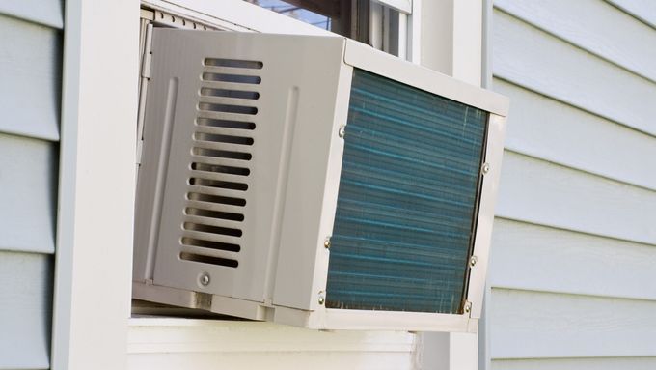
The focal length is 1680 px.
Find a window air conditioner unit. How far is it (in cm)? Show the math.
Location: (313, 183)
Edges: (145, 148), (489, 223)
Span in pixels = sqrt((489 - 145)^2 + (223 - 148)^2) = 352 px
Actual span ≈ 41.3 cm
Distance from the camera = focal length * actual span / span in pixels = 1680 * 41.3 / 352 = 197.1 cm
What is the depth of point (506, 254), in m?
2.655
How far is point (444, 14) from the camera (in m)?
2.475
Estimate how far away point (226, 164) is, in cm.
194.9
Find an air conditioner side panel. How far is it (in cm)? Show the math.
Location: (266, 151)
Edges: (233, 296), (251, 35)
Span in pixels = sqrt((251 - 233)^2 + (296 - 35)^2) = 262 px
Actual span ≈ 29.9 cm
Distance from the camera = focal length * actual span / span in pixels = 1680 * 29.9 / 262 = 191.7 cm
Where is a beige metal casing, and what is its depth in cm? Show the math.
Location: (276, 177)
Edges: (146, 145), (490, 232)
Span in pixels = sqrt((490 - 146)^2 + (232 - 145)^2) = 355 px
Actual span ≈ 40.7 cm
Distance from the camera = focal length * actual span / span in pixels = 1680 * 40.7 / 355 = 192.6 cm
